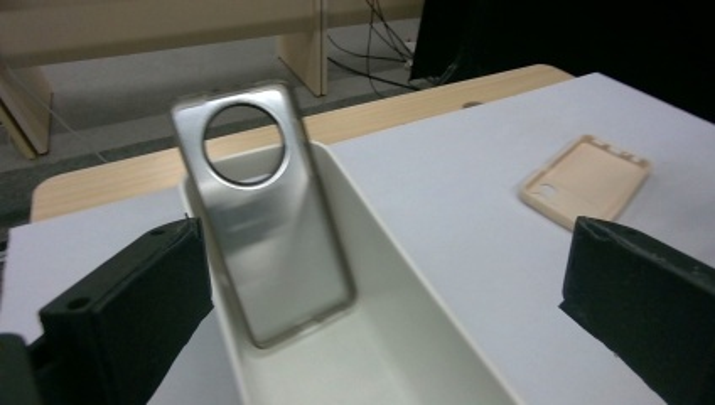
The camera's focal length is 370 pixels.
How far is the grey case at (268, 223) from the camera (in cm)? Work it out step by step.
Actual size ≈ 16.3 cm
Edges: (228, 93), (301, 328)
Size in pixels = √((301 − 228)² + (328 − 93)²) = 246 px
Depth = focal length × actual size / size in pixels = 370 × 16.3 / 246 = 24.5 cm
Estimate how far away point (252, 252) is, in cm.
23.8
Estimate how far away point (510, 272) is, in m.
0.303
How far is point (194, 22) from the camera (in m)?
1.400
